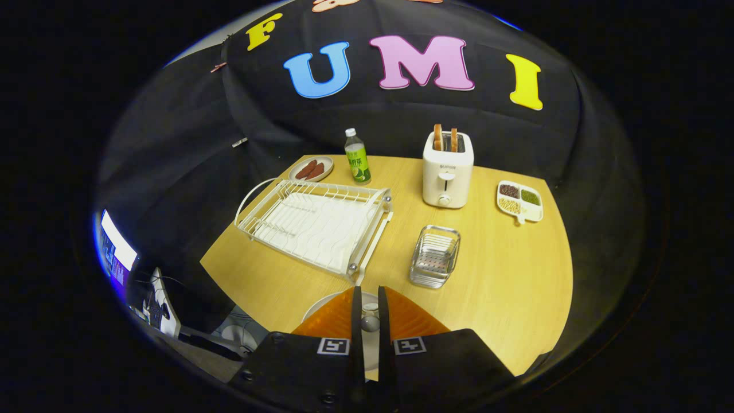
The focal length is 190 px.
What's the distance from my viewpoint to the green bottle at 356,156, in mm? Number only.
523
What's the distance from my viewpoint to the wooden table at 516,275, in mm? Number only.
279
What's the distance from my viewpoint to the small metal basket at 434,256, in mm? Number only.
357
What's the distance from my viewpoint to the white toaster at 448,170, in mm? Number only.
380
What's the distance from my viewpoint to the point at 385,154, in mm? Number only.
774
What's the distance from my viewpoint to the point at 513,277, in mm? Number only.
278
